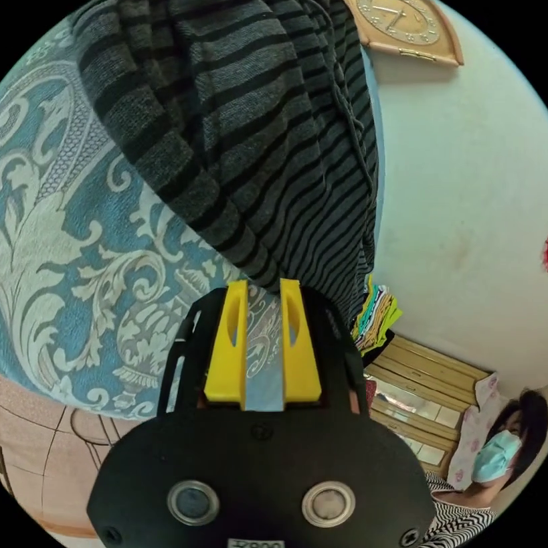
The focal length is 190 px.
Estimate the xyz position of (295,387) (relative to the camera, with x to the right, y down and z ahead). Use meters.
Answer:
(0.008, 0.042, 0.062)

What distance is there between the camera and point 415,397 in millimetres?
1212

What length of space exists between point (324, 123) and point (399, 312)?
1219 mm

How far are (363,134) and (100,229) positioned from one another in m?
0.388

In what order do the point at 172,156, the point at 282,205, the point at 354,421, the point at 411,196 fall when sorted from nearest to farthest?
the point at 354,421 < the point at 172,156 < the point at 282,205 < the point at 411,196

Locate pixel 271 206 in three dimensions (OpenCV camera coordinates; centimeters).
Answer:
(-0.1, -6.2, 16.9)

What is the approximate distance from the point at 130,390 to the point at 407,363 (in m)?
2.152

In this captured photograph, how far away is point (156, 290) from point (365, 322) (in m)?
1.145

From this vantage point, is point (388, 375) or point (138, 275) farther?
point (388, 375)

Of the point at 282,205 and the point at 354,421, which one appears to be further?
the point at 282,205

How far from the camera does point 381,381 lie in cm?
149.4

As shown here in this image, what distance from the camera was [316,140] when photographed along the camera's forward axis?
181mm

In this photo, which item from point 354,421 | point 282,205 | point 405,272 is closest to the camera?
point 354,421

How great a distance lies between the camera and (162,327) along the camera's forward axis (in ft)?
0.446

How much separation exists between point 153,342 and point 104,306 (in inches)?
2.12

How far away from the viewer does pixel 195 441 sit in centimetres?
3.8

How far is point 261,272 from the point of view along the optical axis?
0.190m

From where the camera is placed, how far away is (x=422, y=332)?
1.421 metres

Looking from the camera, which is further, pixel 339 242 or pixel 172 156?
pixel 339 242

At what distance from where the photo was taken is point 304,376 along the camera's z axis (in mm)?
66

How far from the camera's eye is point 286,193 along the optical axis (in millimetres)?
200

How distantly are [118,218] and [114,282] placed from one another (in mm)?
42

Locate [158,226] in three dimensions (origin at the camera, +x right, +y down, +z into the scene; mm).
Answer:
(-79, -34, 115)
